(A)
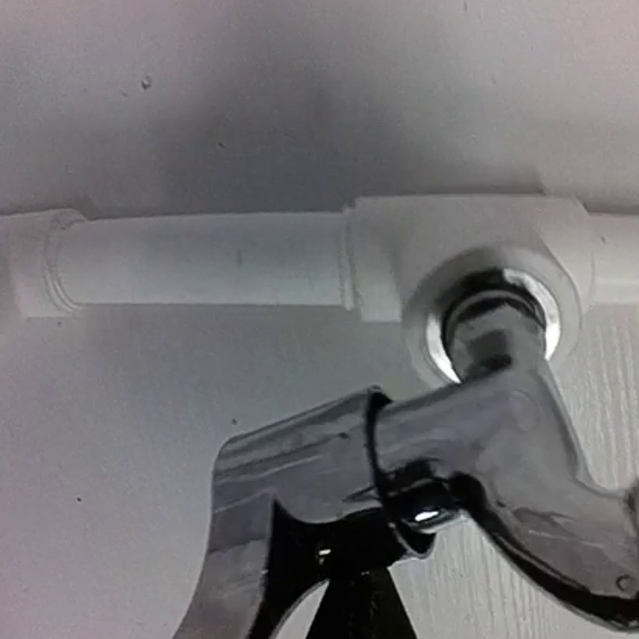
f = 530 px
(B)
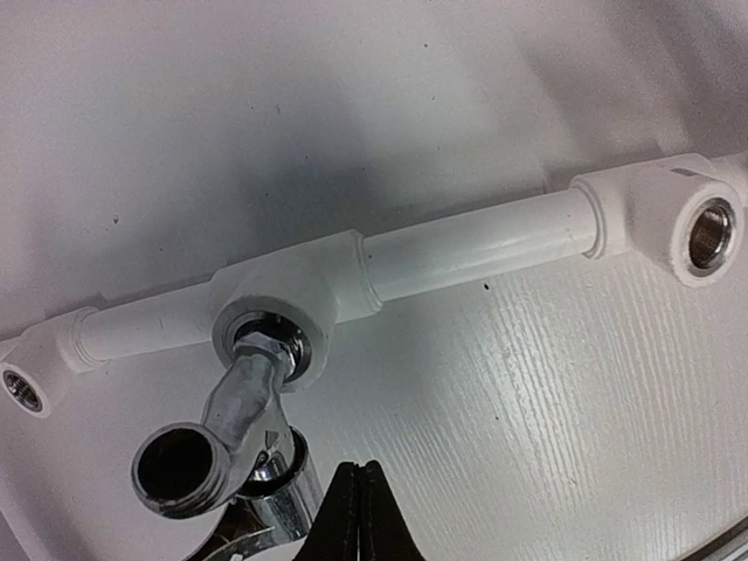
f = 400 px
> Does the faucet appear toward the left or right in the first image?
right
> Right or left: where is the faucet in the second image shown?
left
